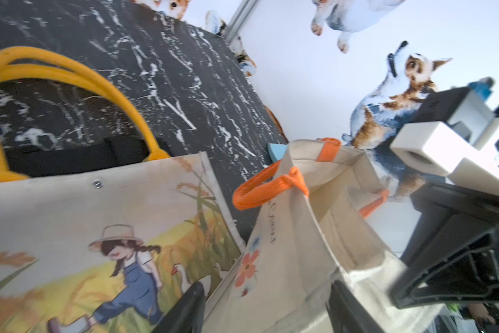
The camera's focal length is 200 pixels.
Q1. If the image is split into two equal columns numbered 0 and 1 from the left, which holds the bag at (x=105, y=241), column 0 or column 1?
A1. column 0

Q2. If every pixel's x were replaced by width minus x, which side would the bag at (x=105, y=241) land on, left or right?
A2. right

